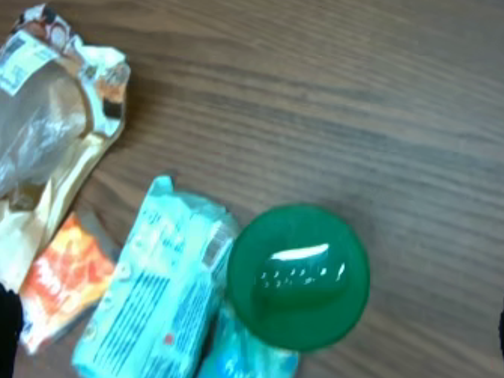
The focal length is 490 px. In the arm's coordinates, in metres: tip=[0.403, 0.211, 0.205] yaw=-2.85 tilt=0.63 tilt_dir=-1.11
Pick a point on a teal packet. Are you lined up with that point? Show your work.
Teal packet: at (245, 377)
Going straight down, the gripper lands at: (305, 264)
Offset right in the picture: about -0.035 m
Offset up in the picture: about -0.062 m
Picture right, in the arm's axes = (cos(yaw), sin(yaw)) = (cos(-2.85), sin(-2.85)) = (-0.958, -0.287)
Picture up, in the arm's axes = (-sin(yaw), cos(yaw)) = (0.287, -0.958)
Move = offset right * picture right + offset up * picture up = -0.035 * (-0.958, -0.287) + (-0.062) * (0.287, -0.958) = (0.016, 0.069) m
Goal = tip + move = (0.403, 0.211) + (0.016, 0.069) = (0.419, 0.280) m
Distance to move = sqrt(0.016^2 + 0.069^2) = 0.071 m
Lined up (within 0.02 m)? 0.071 >= 0.02, so no
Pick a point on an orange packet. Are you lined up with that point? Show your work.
Orange packet: at (71, 270)
Going straight down, the gripper lands at: (305, 264)
Offset right in the picture: about -0.145 m
Offset up in the picture: about -0.010 m
Picture right, in the arm's axes = (cos(yaw), sin(yaw)) = (cos(-2.85), sin(-2.85)) = (-0.958, -0.287)
Picture up, in the arm's axes = (-sin(yaw), cos(yaw)) = (0.287, -0.958)
Move = offset right * picture right + offset up * picture up = -0.145 * (-0.958, -0.287) + (-0.010) * (0.287, -0.958) = (0.136, 0.051) m
Goal = tip + move = (0.403, 0.211) + (0.136, 0.051) = (0.539, 0.262) m
Distance to move = sqrt(0.136^2 + 0.051^2) = 0.145 m
Lined up (within 0.02 m)? 0.145 >= 0.02, so no
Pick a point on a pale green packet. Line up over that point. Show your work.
Pale green packet: at (139, 347)
Going straight down, the gripper lands at: (305, 264)
Offset right in the picture: about -0.099 m
Offset up in the picture: about -0.051 m
Picture right, in the arm's axes = (cos(yaw), sin(yaw)) = (cos(-2.85), sin(-2.85)) = (-0.958, -0.287)
Picture up, in the arm's axes = (-sin(yaw), cos(yaw)) = (0.287, -0.958)
Move = offset right * picture right + offset up * picture up = -0.099 * (-0.958, -0.287) + (-0.051) * (0.287, -0.958) = (0.080, 0.077) m
Goal = tip + move = (0.403, 0.211) + (0.080, 0.077) = (0.483, 0.288) m
Distance to move = sqrt(0.080^2 + 0.077^2) = 0.111 m
Lined up already (within 0.02 m)? 0.111 >= 0.02, so no
